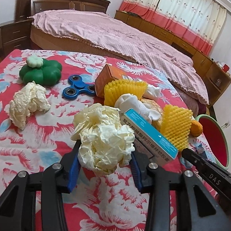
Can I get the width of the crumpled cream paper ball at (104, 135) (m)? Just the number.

0.044

